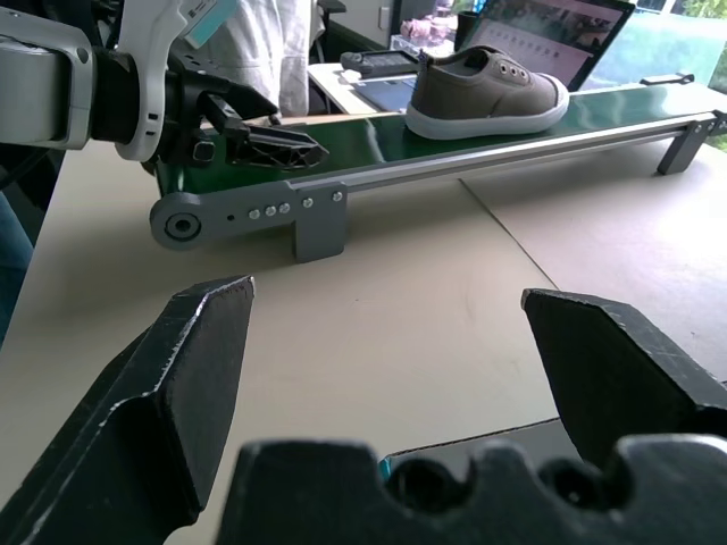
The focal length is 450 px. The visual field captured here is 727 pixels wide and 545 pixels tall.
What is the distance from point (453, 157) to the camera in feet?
1.155

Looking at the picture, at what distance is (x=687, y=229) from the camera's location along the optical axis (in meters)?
0.430

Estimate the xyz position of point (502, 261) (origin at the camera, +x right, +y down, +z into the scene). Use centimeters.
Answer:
(12.3, -0.9, 38.1)

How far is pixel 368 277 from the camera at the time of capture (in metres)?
0.354

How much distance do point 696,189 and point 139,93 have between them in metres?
0.552

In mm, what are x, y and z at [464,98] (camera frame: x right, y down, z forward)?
(85, -139, 358)

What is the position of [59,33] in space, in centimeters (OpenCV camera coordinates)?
(-14.6, -11.7, 21.7)

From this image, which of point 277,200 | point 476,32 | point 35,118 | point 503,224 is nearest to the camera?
point 35,118

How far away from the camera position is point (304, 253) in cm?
35.3

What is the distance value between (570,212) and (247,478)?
1.509ft

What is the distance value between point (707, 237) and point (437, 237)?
0.859 feet

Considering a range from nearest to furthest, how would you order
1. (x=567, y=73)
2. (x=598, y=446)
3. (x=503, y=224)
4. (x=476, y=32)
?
1. (x=598, y=446)
2. (x=503, y=224)
3. (x=567, y=73)
4. (x=476, y=32)

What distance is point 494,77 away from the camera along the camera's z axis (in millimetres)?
356

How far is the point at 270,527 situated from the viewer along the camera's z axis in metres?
0.041

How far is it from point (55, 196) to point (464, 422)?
403 mm

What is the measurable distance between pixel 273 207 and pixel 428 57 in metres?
0.182

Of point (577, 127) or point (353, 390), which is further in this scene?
point (577, 127)

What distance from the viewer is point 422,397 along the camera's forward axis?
27.4 centimetres

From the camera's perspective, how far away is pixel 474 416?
0.265 metres

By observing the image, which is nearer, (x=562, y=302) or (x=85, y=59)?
(x=562, y=302)

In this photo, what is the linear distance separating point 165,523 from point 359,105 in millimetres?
724

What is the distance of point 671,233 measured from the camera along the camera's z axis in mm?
425

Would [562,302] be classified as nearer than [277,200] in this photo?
Yes
